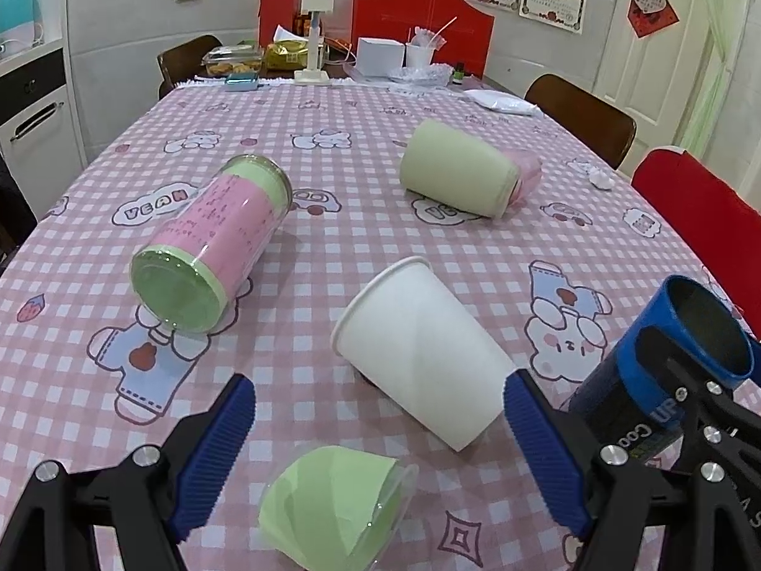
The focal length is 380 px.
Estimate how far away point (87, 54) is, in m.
0.90
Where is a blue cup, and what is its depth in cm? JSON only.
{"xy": [627, 378], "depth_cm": 13.9}
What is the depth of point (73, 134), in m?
1.04
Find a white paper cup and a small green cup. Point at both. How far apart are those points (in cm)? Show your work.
White paper cup: pixel (418, 351), depth ≈ 17.3 cm
Small green cup: pixel (336, 506), depth ≈ 11.2 cm
Gap across the image ≈ 5.4 cm
Depth gap = 17.3 − 11.2 = 6.1 cm
Distance = √(gap across the image² + depth gap²) = √(5.4² + 6.1²) = 8.1 cm
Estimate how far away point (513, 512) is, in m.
0.16
